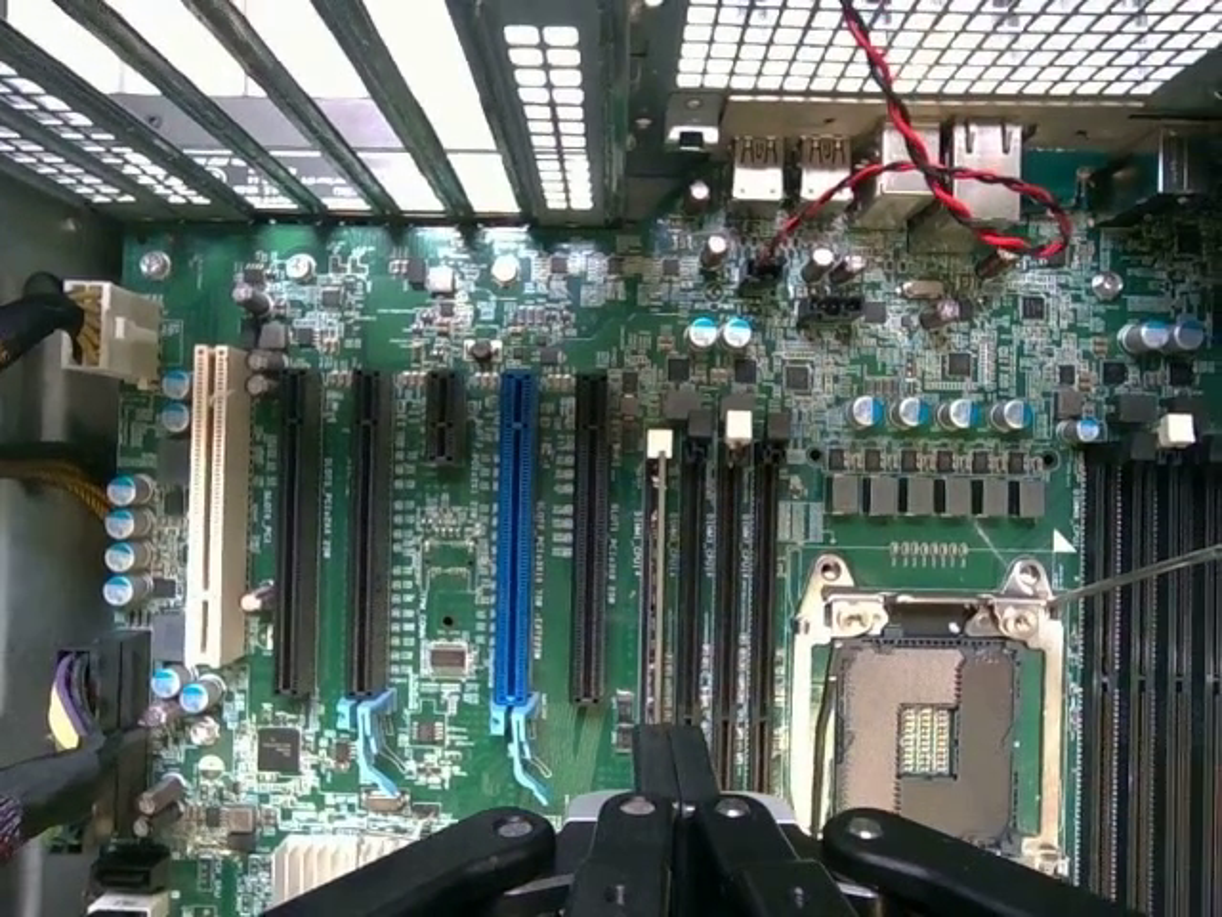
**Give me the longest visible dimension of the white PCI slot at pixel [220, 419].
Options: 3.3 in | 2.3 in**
3.3 in

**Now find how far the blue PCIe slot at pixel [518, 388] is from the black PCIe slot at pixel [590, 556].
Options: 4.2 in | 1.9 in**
1.9 in

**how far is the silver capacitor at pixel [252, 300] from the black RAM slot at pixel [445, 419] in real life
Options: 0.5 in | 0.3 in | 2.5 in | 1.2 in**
2.5 in

